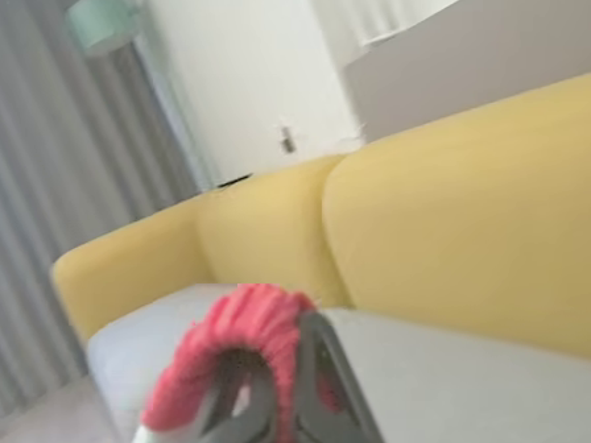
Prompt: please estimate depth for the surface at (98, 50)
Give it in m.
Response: About 3.00m.

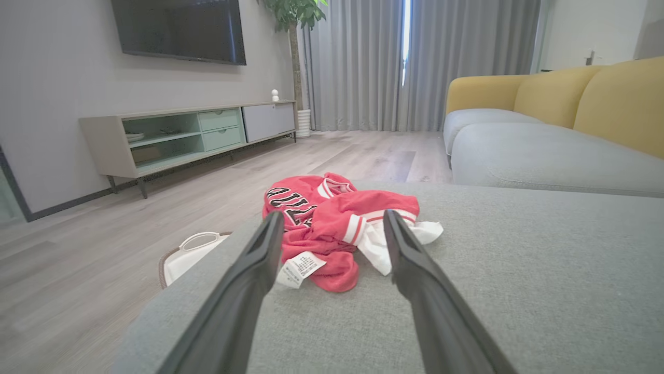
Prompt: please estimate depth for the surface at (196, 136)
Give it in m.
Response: About 1.89m.

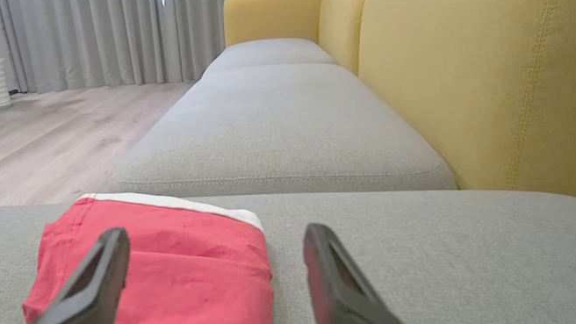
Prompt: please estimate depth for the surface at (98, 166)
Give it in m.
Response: About 1.72m.

